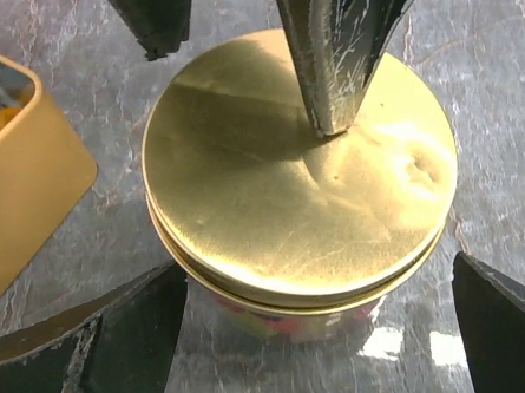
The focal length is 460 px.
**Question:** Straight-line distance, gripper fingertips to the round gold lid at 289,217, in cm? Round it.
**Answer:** Around 4 centimetres to the round gold lid at 289,217.

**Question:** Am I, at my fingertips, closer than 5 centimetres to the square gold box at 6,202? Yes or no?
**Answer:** no

